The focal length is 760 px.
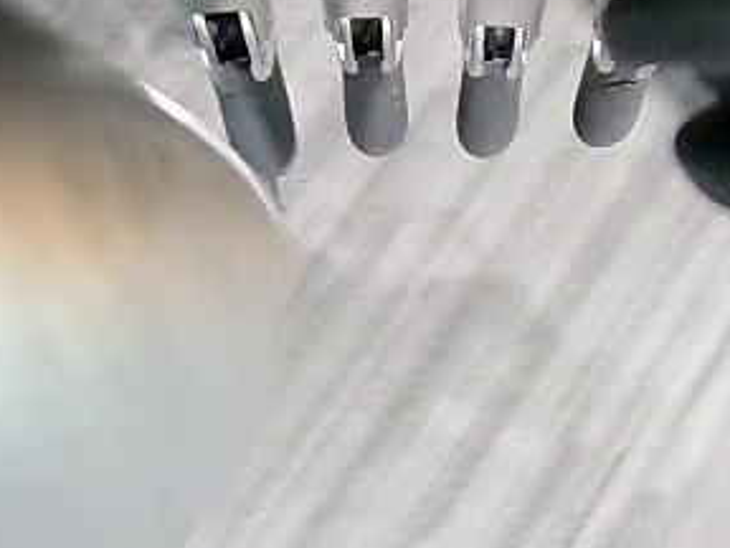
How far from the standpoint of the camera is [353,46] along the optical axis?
16.4 centimetres

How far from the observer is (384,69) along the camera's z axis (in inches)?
6.67

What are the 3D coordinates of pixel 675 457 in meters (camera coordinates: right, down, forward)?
(0.285, 0.169, 0.679)

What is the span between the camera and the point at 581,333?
0.638 meters

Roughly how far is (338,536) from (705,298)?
38.4cm

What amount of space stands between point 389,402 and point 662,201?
0.295 metres

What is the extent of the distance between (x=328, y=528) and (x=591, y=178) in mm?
351

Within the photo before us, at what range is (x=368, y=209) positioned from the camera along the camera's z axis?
57.6cm

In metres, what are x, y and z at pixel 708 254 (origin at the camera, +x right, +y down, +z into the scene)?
(0.312, -0.017, 0.667)

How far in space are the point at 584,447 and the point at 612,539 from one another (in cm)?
9.3

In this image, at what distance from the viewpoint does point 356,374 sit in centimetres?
58.6

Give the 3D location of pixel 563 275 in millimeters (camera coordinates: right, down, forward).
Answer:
(167, 1, 627)

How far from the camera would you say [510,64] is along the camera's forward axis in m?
0.161

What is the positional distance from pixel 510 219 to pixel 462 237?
4.4 centimetres

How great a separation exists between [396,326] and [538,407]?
0.484 feet

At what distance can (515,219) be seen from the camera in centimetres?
60.9

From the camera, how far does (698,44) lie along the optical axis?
0.193ft

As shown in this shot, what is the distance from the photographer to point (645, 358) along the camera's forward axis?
659 millimetres
